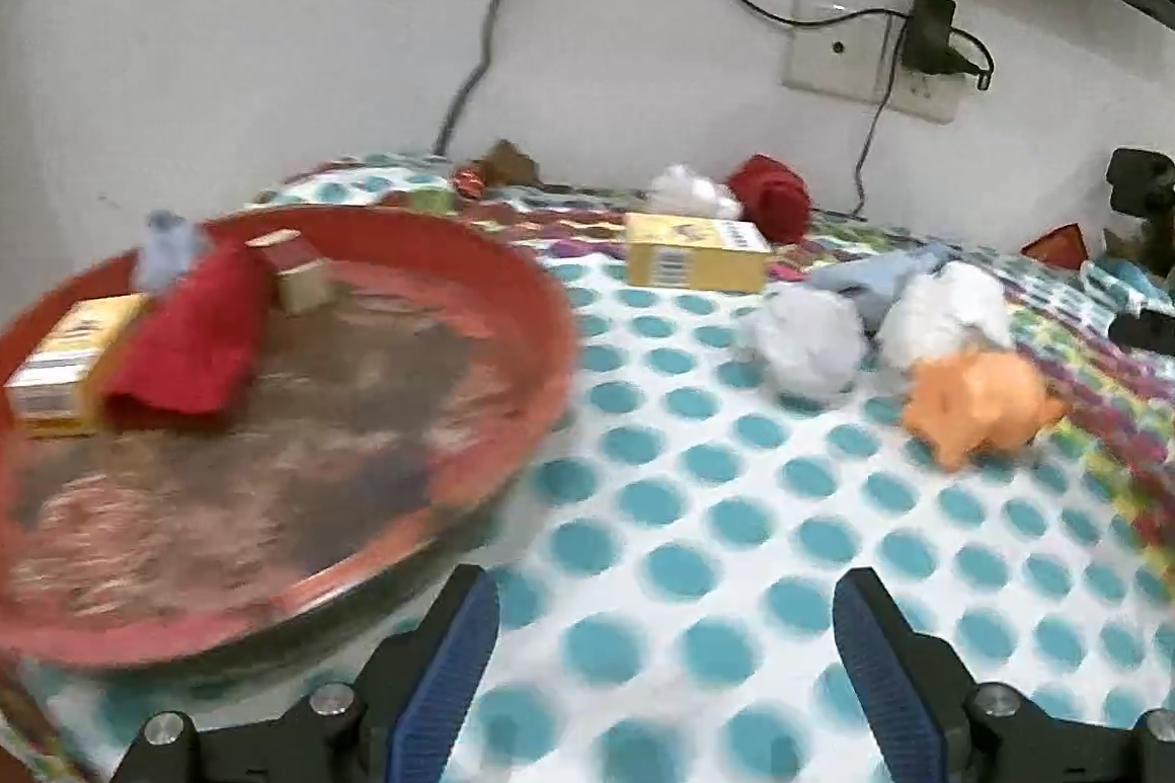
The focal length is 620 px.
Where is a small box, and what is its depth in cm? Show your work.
Position in the image: (671, 252)
Endpoints: (627, 249), (770, 258)
Apparent size = √((770 - 627)² + (258 - 249)²) = 143 px
Actual size ≈ 8.7 cm
Distance = focal length × actual size / apparent size = 620 × 8.7 / 143 = 37.7 cm
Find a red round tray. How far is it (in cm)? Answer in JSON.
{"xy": [473, 285], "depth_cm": 32.4}
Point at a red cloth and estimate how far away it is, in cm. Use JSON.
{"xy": [186, 367], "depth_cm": 20.8}
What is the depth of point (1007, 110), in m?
0.49
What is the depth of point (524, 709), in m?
0.15
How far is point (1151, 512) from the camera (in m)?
0.25
